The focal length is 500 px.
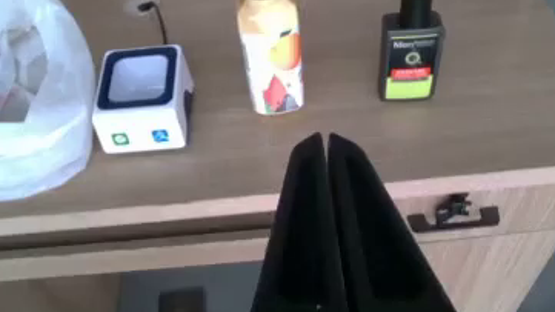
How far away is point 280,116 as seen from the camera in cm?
58.8

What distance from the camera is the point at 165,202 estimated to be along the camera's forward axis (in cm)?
51.4

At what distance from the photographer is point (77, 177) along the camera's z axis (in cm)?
54.5

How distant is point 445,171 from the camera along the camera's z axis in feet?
1.718

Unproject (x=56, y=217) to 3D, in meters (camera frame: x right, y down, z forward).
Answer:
(-0.226, 0.063, 0.513)

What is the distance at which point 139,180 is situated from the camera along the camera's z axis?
21.02 inches

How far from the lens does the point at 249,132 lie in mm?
572

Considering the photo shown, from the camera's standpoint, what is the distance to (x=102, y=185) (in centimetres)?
53.3

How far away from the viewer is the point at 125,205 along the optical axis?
51.4 cm

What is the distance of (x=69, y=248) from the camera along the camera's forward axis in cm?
58.9
